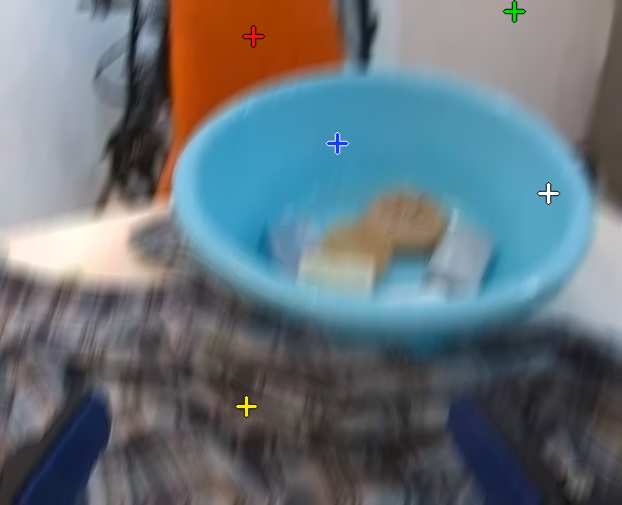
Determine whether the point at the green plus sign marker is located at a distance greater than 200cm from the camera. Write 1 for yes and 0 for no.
0
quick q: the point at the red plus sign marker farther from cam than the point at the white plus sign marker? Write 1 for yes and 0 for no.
1
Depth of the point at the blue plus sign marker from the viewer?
About 40.1cm
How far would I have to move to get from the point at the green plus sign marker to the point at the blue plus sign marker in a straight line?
About 133.0cm
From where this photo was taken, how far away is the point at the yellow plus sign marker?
About 23.9cm
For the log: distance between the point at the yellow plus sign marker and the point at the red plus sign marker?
About 79.5cm
